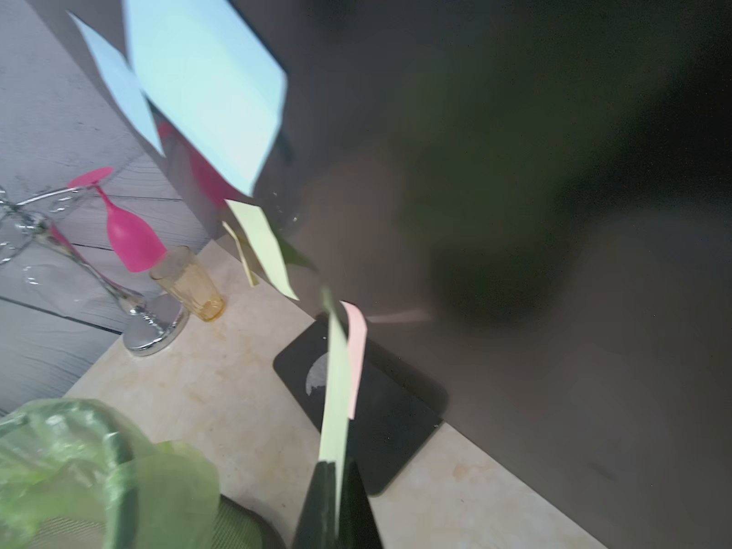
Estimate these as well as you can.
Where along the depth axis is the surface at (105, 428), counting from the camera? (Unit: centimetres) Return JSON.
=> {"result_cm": 18.0}
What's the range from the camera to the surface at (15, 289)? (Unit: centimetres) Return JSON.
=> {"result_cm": 49.7}
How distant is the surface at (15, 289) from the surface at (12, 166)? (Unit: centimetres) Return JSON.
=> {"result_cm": 20.1}
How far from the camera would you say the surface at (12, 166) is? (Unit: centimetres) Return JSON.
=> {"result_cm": 48.3}
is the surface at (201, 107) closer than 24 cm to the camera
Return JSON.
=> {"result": true}
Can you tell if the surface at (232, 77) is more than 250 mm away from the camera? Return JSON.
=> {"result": false}
